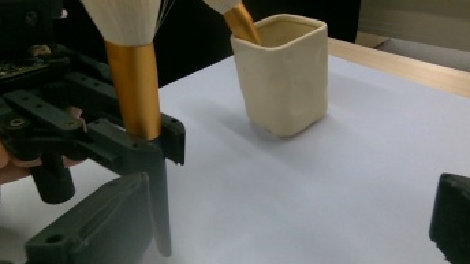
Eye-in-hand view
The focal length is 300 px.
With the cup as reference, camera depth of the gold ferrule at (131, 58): closer.
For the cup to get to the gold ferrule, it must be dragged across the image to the left.
